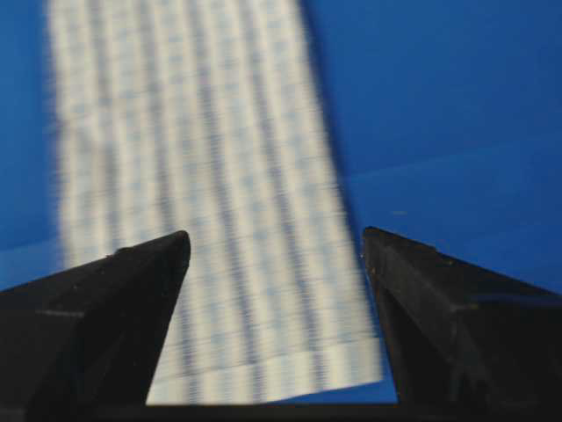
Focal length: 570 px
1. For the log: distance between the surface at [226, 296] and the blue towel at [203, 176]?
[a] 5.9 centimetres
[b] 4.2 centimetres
a
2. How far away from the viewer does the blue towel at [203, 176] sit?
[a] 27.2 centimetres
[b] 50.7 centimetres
a
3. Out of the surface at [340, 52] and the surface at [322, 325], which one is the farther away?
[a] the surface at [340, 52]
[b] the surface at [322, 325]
a
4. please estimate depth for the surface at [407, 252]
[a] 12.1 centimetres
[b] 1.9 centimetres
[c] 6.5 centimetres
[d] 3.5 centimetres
a
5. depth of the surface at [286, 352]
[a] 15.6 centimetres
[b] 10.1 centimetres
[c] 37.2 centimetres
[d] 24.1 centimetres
d
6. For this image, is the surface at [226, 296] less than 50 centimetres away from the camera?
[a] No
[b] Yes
b
